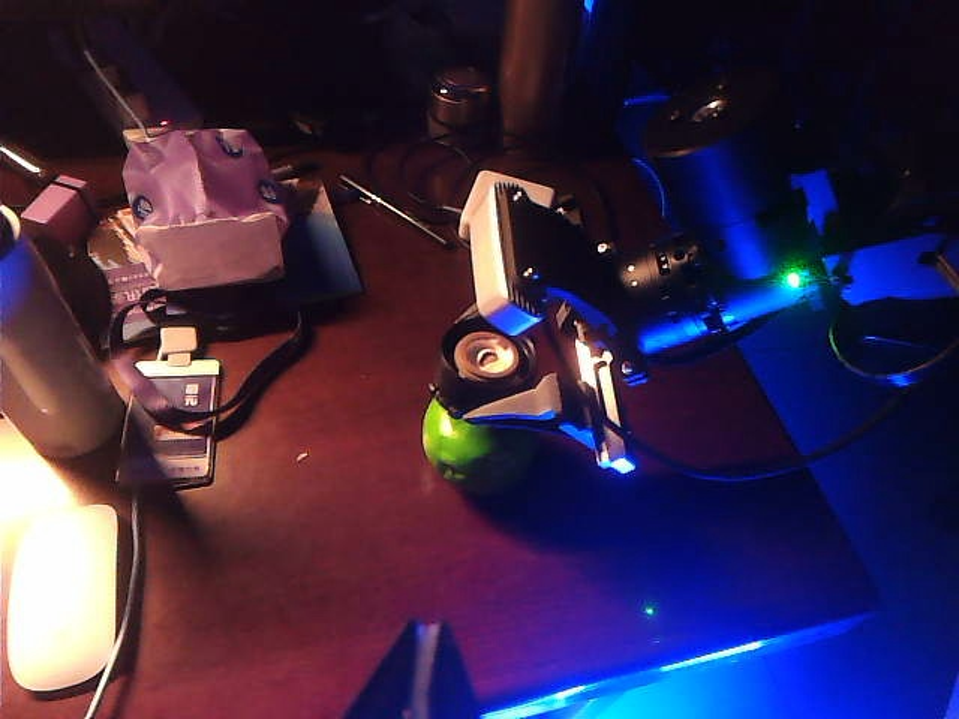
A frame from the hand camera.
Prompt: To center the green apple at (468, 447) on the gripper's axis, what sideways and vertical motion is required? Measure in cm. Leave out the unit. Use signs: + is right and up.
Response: (-0.9, -18.3)

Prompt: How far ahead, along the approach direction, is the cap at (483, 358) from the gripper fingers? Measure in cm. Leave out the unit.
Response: 30.3

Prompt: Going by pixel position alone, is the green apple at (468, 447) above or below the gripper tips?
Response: above

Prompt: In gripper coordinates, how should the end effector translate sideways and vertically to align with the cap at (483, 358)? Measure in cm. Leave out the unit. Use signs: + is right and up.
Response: (0.1, -12.3)

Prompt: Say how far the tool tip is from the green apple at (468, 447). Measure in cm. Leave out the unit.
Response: 34.5

